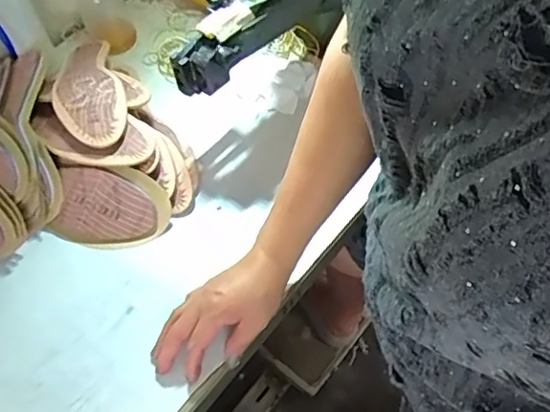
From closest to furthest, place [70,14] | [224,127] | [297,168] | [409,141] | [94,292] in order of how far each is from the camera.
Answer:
[409,141]
[297,168]
[94,292]
[224,127]
[70,14]

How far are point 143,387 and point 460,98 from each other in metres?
0.470

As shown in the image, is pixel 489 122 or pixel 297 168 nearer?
pixel 489 122

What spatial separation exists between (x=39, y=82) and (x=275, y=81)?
30.2cm

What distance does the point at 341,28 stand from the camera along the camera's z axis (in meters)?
0.471

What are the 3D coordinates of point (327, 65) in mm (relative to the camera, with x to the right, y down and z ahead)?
(47, -126, 484)

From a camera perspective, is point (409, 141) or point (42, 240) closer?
point (409, 141)

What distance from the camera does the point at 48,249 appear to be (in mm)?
652

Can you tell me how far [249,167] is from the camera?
0.707m

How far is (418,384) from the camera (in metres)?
0.410

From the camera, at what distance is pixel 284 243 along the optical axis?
530 mm

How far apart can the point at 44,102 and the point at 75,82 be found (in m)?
0.048

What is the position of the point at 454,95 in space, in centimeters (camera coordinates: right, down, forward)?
(7.8, -4.8, 22.9)

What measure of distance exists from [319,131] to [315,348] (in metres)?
0.870

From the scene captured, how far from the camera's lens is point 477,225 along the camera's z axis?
0.612 ft

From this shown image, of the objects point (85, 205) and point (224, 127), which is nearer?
point (85, 205)

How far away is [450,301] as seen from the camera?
0.213 m

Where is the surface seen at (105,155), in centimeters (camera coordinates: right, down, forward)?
(-18.9, -5.7, 63.2)

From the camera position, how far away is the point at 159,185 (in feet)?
2.136

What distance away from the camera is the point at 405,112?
26.8cm

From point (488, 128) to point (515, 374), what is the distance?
98mm

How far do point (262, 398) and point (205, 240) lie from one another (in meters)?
0.725

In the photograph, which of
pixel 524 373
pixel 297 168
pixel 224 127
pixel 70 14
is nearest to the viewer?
pixel 524 373
